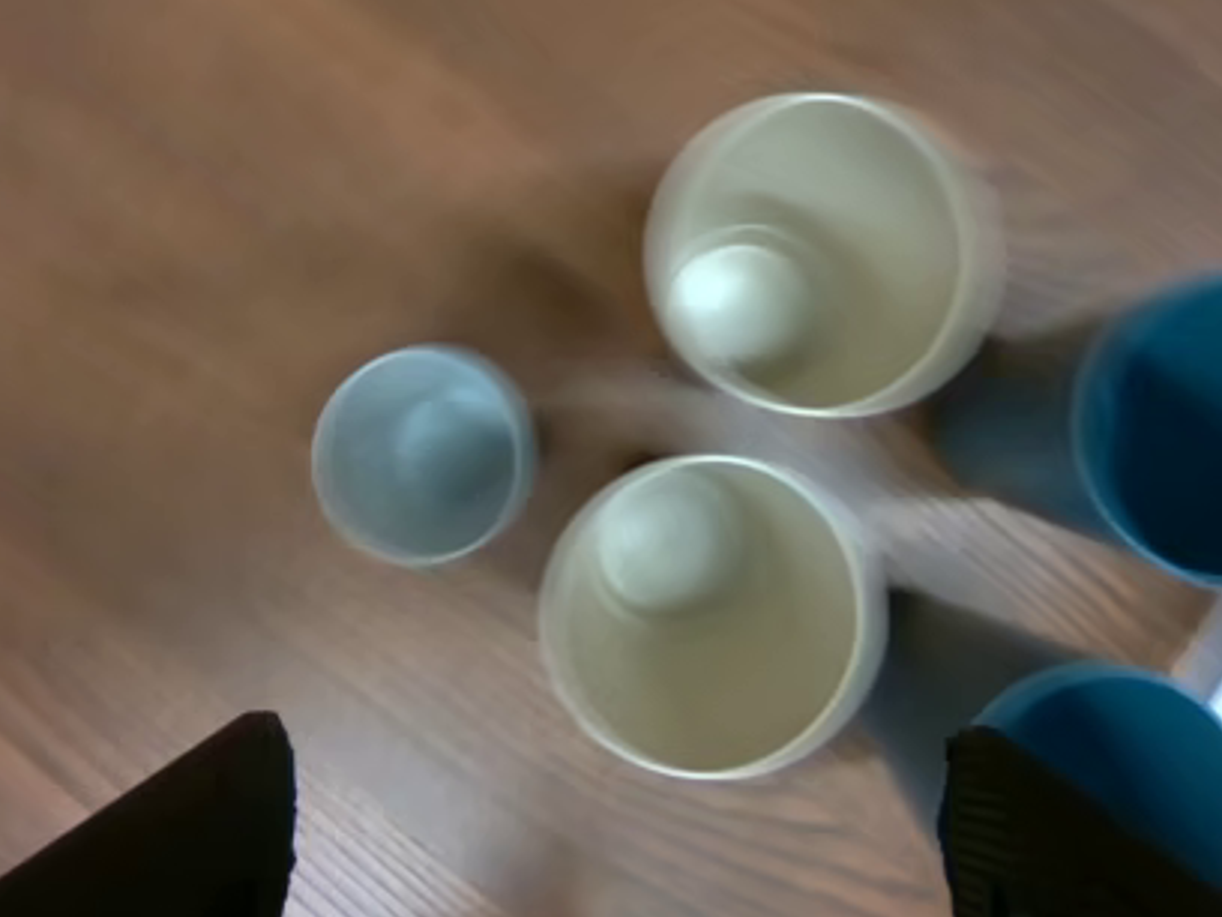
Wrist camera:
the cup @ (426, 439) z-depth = 43.6 cm.
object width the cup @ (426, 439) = 9.9 cm.
